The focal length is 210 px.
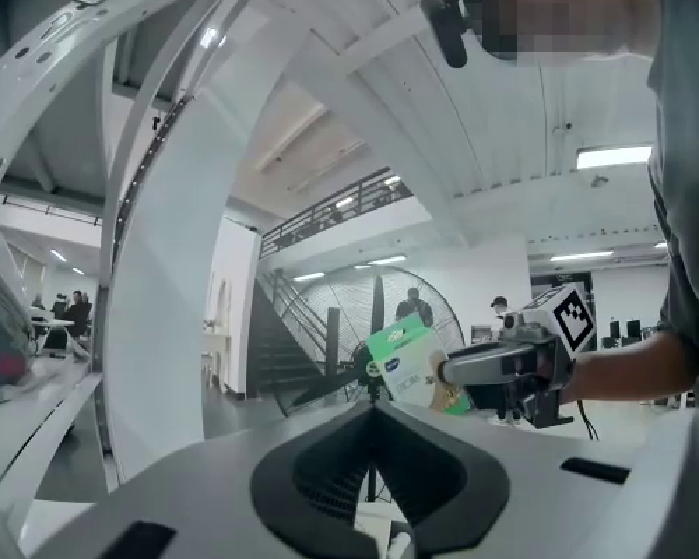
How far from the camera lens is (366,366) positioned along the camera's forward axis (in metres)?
0.718

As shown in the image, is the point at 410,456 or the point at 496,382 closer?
the point at 410,456

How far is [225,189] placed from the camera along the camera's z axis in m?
0.573

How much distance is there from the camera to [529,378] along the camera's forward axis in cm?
17.0

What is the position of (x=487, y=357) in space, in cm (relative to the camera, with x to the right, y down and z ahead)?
(13.9, 7.8, 17.8)

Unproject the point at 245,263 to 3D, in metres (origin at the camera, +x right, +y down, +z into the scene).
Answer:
(-1.438, -0.231, 2.783)

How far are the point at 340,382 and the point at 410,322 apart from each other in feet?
2.051

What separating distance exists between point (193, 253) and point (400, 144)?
1.898 meters

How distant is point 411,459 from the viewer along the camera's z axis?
0.221ft

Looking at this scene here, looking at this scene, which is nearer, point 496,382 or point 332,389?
point 496,382

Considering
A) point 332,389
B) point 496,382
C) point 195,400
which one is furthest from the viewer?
point 332,389

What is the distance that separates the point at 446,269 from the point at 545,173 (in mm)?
2207

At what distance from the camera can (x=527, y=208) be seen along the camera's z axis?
238.0 centimetres

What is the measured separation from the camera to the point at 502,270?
119.43 inches

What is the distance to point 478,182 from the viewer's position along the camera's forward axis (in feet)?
7.644

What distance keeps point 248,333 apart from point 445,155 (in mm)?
3181

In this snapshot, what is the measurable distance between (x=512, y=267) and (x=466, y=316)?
3.821ft

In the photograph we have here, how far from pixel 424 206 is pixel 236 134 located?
2.461 metres

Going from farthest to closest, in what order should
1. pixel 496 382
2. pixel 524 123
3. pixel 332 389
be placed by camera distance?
pixel 524 123 > pixel 332 389 > pixel 496 382

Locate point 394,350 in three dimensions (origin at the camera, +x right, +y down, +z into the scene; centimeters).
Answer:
(4.8, 7.5, 21.2)

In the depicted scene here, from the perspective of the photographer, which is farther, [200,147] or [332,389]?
[332,389]

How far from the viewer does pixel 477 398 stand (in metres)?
0.203

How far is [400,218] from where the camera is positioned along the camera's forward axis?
10.397ft
